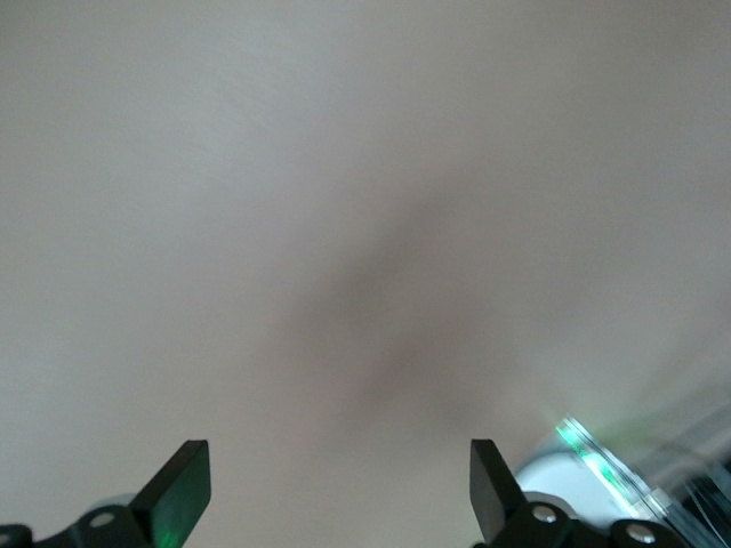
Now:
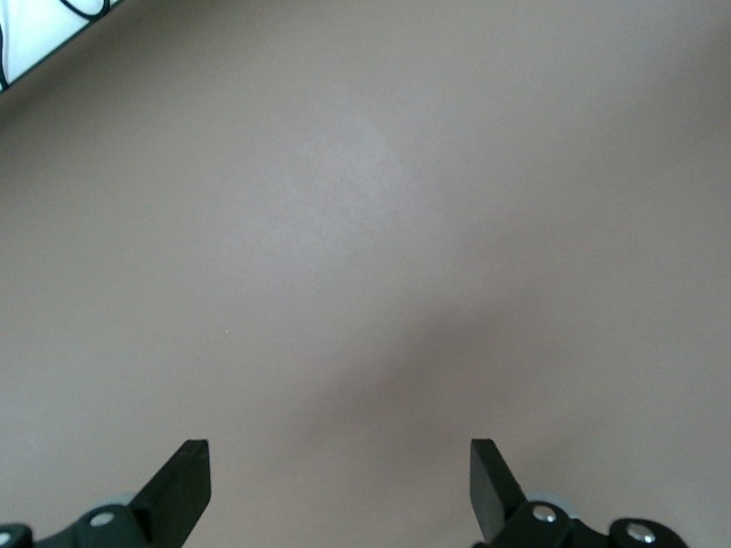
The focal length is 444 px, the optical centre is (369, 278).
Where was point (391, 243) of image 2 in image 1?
[234, 188]
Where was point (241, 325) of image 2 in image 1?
[107, 301]
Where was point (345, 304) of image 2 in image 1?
[205, 257]
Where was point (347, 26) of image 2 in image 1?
out of view
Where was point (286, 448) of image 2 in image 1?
[190, 398]
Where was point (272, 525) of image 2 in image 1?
hidden
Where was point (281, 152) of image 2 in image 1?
[84, 113]
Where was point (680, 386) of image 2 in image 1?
[533, 262]
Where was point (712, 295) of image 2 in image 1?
[551, 174]
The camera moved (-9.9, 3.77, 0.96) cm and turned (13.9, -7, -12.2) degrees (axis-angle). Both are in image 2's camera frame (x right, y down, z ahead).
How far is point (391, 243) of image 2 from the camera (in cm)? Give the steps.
Same point in image 1: (234, 188)
Lens distortion: small
Corrected for the turn = (234, 188) rotated by (-13.9, 7, 12.2) degrees = (303, 278)
Parallax in x = 303 - 391 = -88 px
Pixels from centre = 303 - 369 = -66 px
Depth = (focal length * move right - pixels from centre * move ahead) / parallax = (444 * (-9.9) - (-66) * 0.96) / (-88) = (-4395.6 - (-63.36)) / (-88) = -4332.24 / (-88) = 49.2 cm
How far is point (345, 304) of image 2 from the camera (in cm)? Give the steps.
Same point in image 1: (205, 257)
Lens distortion: small
Corrected for the turn = (205, 257) rotated by (-13.9, 7, 12.2) degrees = (259, 336)
Parallax in x = 259 - 345 = -86 px
Pixels from centre = 259 - 369 = -110 px
Depth = (focal length * move right - pixels from centre * move ahead) / parallax = (444 * (-9.9) - (-110) * 0.96) / (-86) = (-4395.6 - (-105.6)) / (-86) = -4290 / (-86) = 49.9 cm
